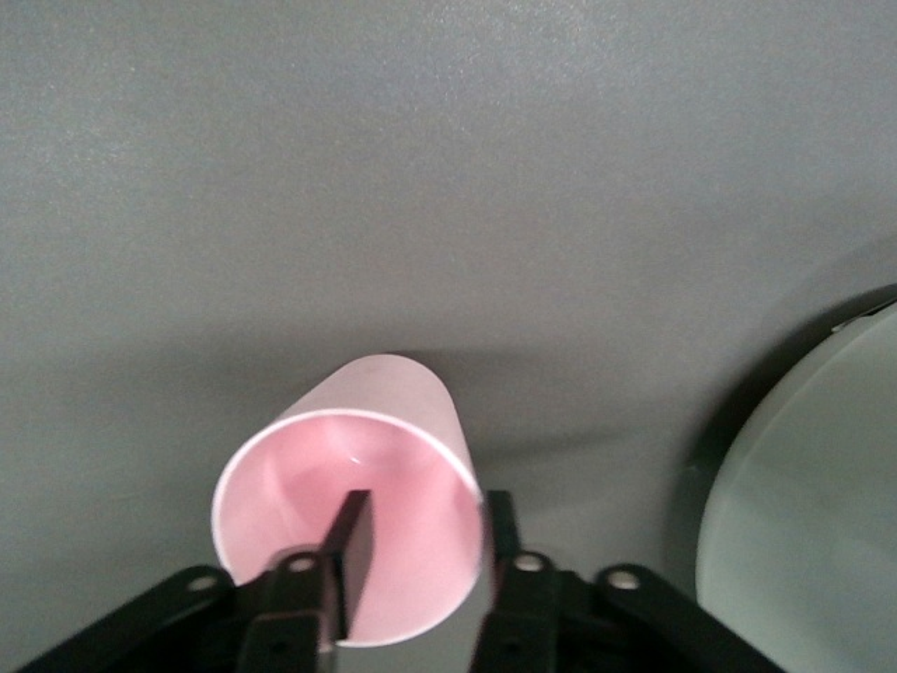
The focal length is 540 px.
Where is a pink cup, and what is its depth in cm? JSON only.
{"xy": [428, 526], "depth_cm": 18.4}
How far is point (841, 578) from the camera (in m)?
0.16
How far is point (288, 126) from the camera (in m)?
0.20
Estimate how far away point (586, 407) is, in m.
0.23
